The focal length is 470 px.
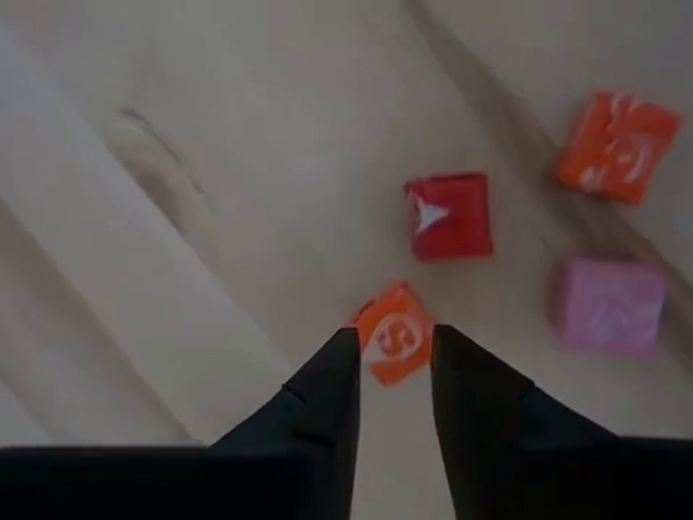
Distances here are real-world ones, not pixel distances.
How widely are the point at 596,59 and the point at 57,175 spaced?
152mm

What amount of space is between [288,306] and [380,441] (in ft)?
0.157

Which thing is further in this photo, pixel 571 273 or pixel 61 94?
pixel 61 94

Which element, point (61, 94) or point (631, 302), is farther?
point (61, 94)

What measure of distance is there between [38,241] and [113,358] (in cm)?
4.5

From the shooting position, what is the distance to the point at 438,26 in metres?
0.114

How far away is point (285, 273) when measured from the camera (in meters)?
0.133

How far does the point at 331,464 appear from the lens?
0.191 feet

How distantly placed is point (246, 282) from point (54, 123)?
0.249 ft

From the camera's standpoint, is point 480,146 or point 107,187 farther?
point 107,187

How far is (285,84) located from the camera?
12.4cm

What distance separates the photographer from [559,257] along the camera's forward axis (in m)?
0.118

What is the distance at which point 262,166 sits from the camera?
12.9cm

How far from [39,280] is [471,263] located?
13.6cm

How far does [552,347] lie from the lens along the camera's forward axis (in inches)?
4.81

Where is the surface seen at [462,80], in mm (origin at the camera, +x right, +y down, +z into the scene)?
(28, -44, 115)

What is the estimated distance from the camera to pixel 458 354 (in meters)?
0.085

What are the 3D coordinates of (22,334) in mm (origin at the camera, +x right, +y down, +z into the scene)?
(-110, 25, 156)

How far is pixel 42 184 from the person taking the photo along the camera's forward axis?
144mm

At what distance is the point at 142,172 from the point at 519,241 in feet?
0.352

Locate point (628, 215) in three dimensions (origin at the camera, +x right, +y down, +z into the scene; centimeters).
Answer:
(6.8, -1.1, 11.3)
